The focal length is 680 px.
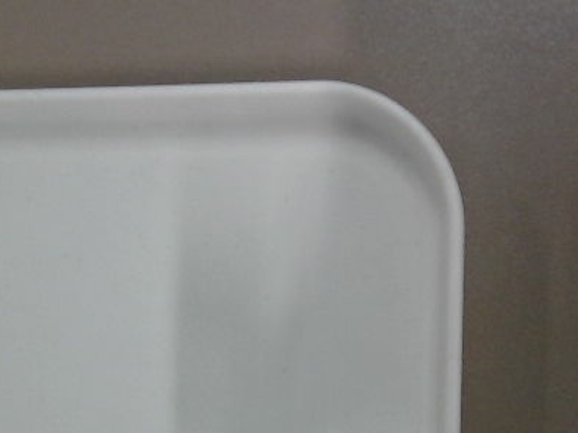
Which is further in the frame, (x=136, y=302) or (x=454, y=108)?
(x=136, y=302)

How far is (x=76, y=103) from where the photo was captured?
194 millimetres

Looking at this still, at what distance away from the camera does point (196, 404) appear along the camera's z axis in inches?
7.14

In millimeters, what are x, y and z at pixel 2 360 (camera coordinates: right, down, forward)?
(-81, 41, 198)

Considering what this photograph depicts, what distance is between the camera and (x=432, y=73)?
0.169m

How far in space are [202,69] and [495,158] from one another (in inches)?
3.19

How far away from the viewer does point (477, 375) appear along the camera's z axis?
0.162m

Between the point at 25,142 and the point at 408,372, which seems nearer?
the point at 408,372

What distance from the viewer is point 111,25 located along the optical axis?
19.4 centimetres

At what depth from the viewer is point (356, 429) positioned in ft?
0.555

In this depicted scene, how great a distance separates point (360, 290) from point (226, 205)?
0.043m

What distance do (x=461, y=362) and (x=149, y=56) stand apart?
11.6 cm

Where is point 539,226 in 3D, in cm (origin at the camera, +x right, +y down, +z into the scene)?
(6.1, 0.2, 16.0)

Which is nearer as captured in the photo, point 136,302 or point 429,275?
point 429,275

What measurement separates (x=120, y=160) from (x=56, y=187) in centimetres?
2.1

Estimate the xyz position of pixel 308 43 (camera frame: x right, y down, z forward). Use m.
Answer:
(0.005, -0.045, 0.179)

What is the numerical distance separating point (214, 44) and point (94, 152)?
1.77 inches

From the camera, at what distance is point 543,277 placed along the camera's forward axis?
0.159 meters

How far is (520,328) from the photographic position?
160 mm

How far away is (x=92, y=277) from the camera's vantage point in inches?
7.55

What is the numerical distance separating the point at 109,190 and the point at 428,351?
97mm
